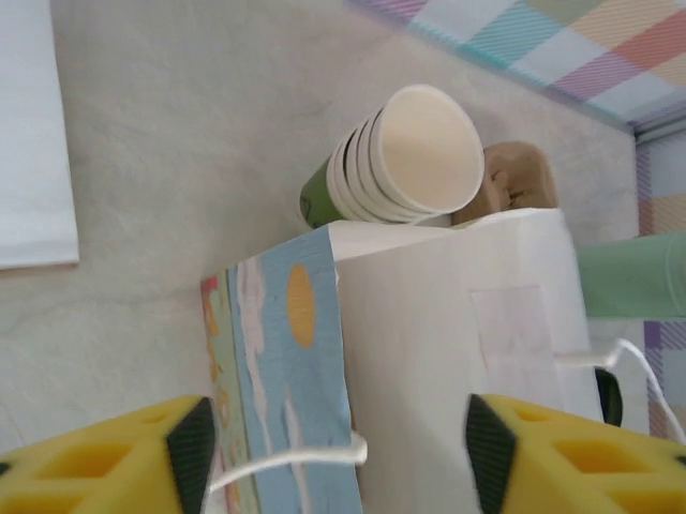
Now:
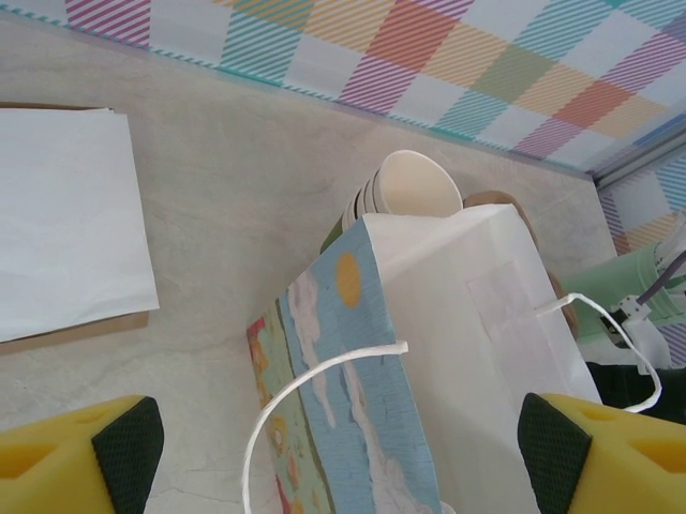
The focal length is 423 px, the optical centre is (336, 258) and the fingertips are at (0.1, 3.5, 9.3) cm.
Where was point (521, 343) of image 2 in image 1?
[525, 387]
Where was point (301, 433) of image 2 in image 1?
[240, 432]
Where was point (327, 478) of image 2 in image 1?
[257, 489]
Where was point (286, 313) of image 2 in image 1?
[234, 294]
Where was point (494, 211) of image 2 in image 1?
[528, 213]
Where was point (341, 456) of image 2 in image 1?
[275, 490]
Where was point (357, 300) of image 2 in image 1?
[308, 342]
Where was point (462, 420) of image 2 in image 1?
[433, 438]
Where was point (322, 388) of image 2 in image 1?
[262, 410]
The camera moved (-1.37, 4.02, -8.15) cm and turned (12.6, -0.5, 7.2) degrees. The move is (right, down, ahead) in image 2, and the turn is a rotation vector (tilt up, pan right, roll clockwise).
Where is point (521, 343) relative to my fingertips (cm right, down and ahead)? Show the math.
Match in image 1: (525, 387)
Lens distortion: small
Without the rotation = (525, 387) rotated by (-12.6, 0.5, -7.2) degrees = (570, 470)
Parallax in y = 470 - 343 = 127 px
Pixels from centre = 470 - 258 = 212 px
Depth = (focal length * move down - pixels from centre * move ahead) / parallax = (423 * 4.02 - 212 * (-8.15)) / 127 = (1700.46 - (-1727.8)) / 127 = 3428.26 / 127 = 27.0 cm
Right of the camera = (x - centre x) * depth / focal length = (521 - 336) * 27.0 / 423 = 11.8 cm
Down from the camera = (y - centre y) * depth / focal length = (343 - 258) * 27.0 / 423 = 5.4 cm
From the fingertips = (right, down, depth) - fingertips = (11.8, 5.4, 27.0) - (0.1, 3.5, 9.3) = (11.7, 1.9, 17.7) cm
Is that point where the fingertips would close? no
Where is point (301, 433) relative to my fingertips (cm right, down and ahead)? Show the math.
Match in image 1: (240, 432)
Lens distortion: small
Without the rotation = (240, 432) rotated by (-12.6, 0.5, -7.2) degrees = (263, 566)
Parallax in y = 566 - 433 = 133 px
Pixels from centre = 566 - 258 = 308 px
Depth = (focal length * move down - pixels from centre * move ahead) / parallax = (423 * 4.02 - 308 * (-8.15)) / 133 = (1700.46 - (-2510.2)) / 133 = 4210.66 / 133 = 31.7 cm
Right of the camera = (x - centre x) * depth / focal length = (301 - 336) * 31.7 / 423 = -2.6 cm
Down from the camera = (y - centre y) * depth / focal length = (433 - 258) * 31.7 / 423 = 13.1 cm
From the fingertips = (right, down, depth) - fingertips = (-2.6, 13.1, 31.7) - (0.1, 3.5, 9.3) = (-2.7, 9.6, 22.4) cm
Is that point where the fingertips would close? no
